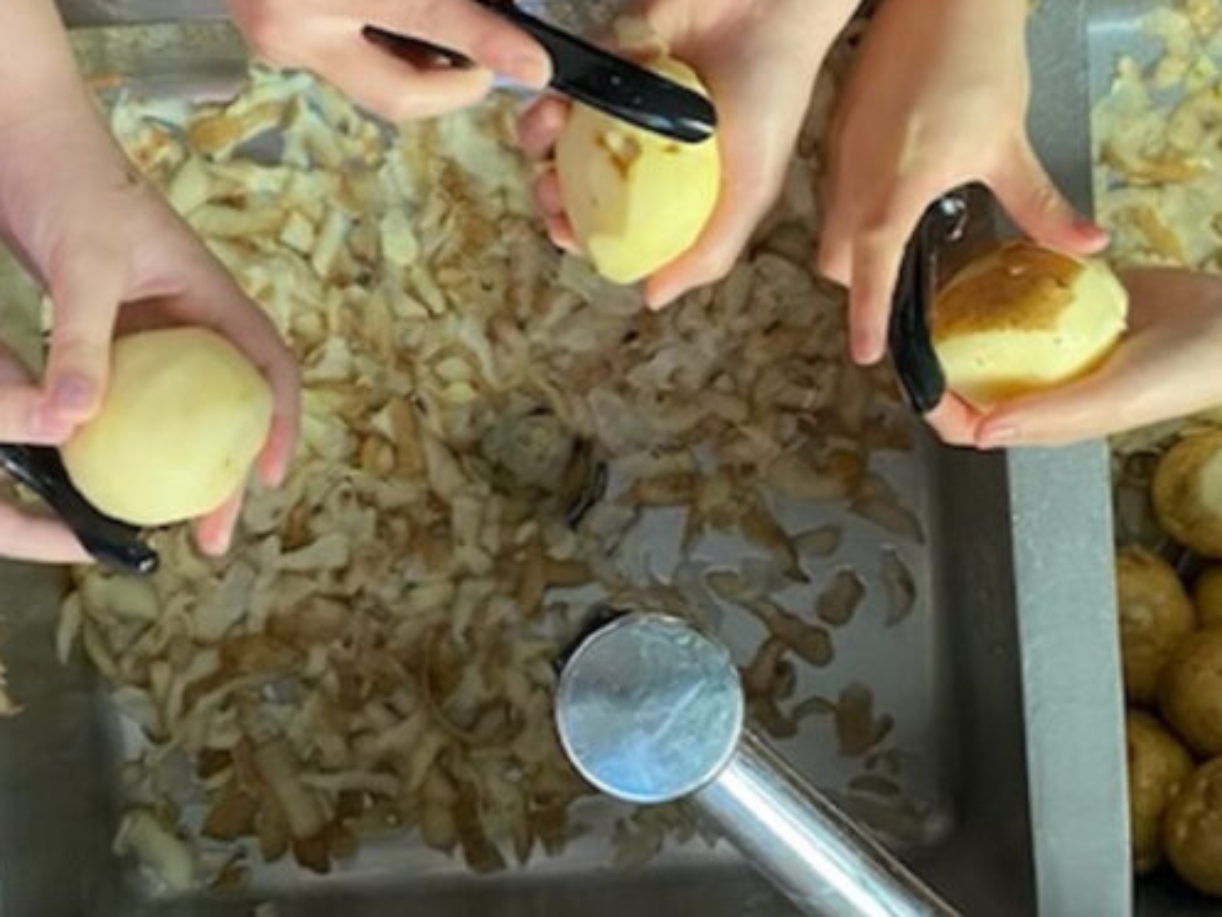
Edge to edge, the raw potato at column 635, row 185 spans 5.3 centimeters.
The breadth of the whole potato at column 170, row 428 is about 7.2 centimeters.
Straight-line distance, the vegetable peeler at column 566, row 57 to the raw potato at column 635, row 185: 7.2 centimeters.
A ruler laid along the raw potato at column 635, row 185 would read about 7.6 centimeters.
